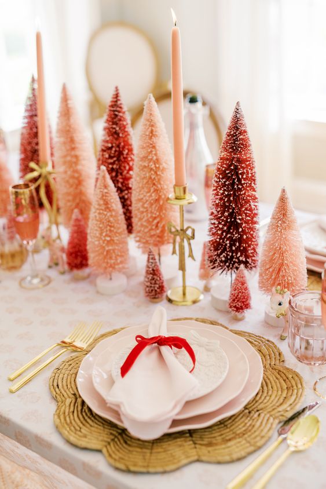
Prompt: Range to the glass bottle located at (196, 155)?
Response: Around 1872 mm.

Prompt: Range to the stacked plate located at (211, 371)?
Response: Around 1301 mm.

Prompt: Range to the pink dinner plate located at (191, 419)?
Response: Around 1239 mm.

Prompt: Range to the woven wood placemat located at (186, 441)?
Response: Around 1210 mm.

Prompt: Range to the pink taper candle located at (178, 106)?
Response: Around 1429 mm.

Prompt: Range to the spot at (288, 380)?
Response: Around 1314 mm.

